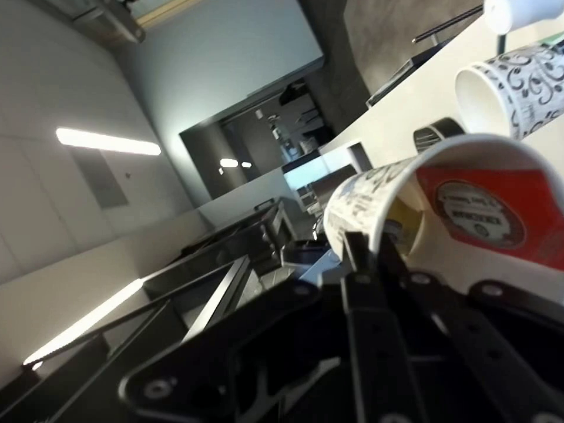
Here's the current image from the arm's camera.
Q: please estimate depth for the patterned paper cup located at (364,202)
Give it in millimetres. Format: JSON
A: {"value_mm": 181}
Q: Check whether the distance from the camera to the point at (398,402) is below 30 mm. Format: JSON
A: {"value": false}
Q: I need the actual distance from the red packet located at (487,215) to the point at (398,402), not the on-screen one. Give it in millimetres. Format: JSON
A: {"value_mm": 150}
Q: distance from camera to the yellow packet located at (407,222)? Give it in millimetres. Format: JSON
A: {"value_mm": 255}
